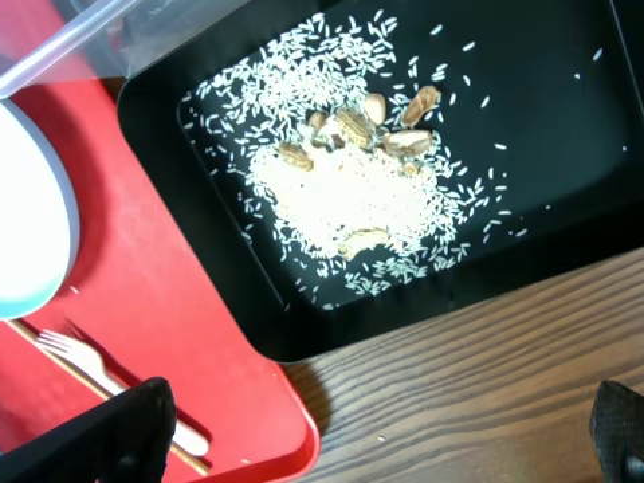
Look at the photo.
From the end effector fingertips to the black tray at (605, 199) it is 20.8 cm.
The lateral move that lines the hand up with the white fork at (74, 350) is 24.6 cm to the left.
The Euclidean distance from the gripper fingertips to the thin wooden chopstick at (15, 324) is 38.2 cm.
The range from the camera to the white fork at (74, 350) is 34.2 cm.
